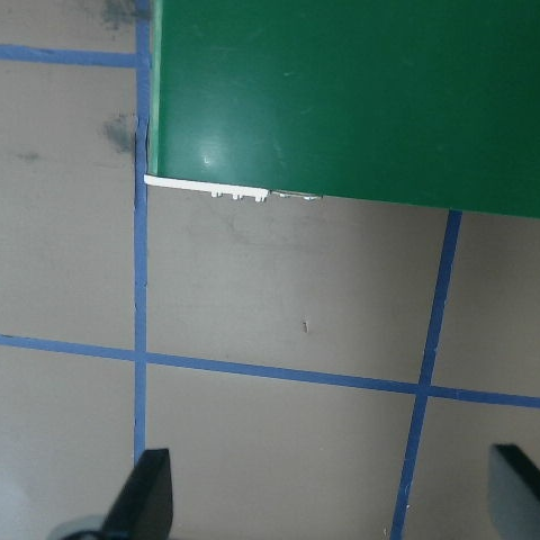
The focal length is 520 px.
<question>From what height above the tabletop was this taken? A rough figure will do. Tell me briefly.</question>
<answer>The lens's height over the tabletop is 396 millimeters.</answer>
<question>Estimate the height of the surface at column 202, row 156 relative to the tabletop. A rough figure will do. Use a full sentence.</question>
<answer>Measured up from the tabletop, the surface at column 202, row 156 is at 74 millimeters.</answer>
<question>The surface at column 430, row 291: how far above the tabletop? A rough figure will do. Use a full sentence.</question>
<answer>Measured up from the tabletop, the surface at column 430, row 291 is at 0 millimeters.</answer>
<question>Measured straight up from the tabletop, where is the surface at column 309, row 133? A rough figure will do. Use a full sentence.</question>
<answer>Relative to the tabletop, the height of the surface at column 309, row 133 is 73 millimeters.</answer>
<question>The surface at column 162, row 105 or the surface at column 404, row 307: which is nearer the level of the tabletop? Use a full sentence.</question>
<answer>Of the surface at column 162, row 105 and the surface at column 404, row 307, the surface at column 404, row 307 is lower.</answer>
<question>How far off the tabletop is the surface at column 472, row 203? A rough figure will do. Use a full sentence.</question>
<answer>Measured up from the tabletop, the surface at column 472, row 203 is at 74 millimeters.</answer>
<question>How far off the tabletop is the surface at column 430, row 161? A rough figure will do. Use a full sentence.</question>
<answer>The surface at column 430, row 161 is 74 millimeters above the tabletop.</answer>
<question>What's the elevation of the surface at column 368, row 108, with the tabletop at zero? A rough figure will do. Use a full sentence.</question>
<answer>The surface at column 368, row 108 is 73 millimeters above the tabletop.</answer>
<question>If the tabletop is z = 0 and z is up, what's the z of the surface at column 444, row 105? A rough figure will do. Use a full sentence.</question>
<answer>Relative to the tabletop, the height of the surface at column 444, row 105 is 73 millimeters.</answer>
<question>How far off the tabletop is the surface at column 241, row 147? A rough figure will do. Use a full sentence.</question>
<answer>The surface at column 241, row 147 is 73 millimeters above the tabletop.</answer>
